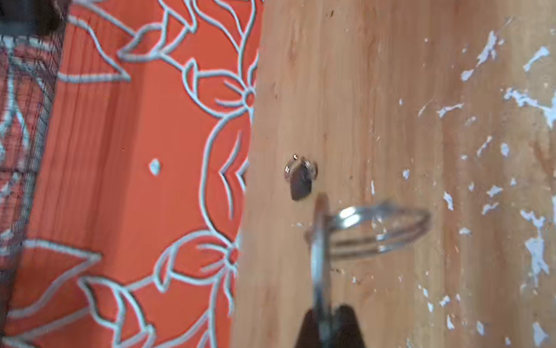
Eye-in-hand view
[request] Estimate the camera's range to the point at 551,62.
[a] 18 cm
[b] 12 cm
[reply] a
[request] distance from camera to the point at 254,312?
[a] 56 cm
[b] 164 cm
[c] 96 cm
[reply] a
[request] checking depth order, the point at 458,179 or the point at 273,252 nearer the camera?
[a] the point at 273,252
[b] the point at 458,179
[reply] b
